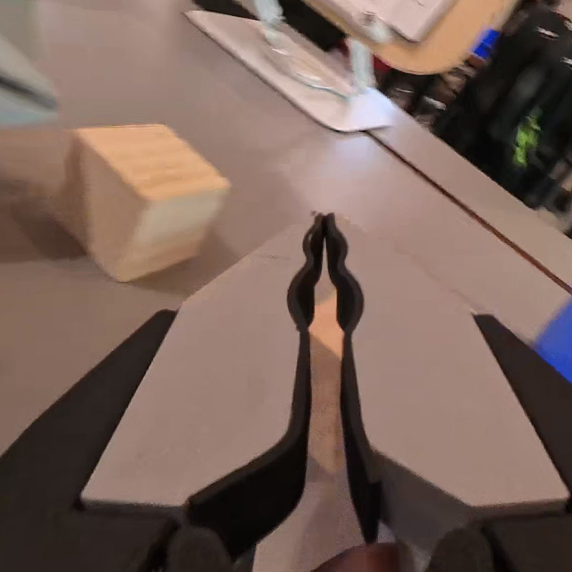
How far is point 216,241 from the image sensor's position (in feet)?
0.99

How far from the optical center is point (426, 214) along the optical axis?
0.47 m

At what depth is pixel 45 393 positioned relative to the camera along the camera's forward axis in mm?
194

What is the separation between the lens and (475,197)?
57.3cm

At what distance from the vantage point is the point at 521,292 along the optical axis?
44.6 centimetres

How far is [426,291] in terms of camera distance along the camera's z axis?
0.10 metres

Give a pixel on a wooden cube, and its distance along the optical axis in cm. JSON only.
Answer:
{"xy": [145, 196], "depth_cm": 21.7}

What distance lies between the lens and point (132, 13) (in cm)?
49.3
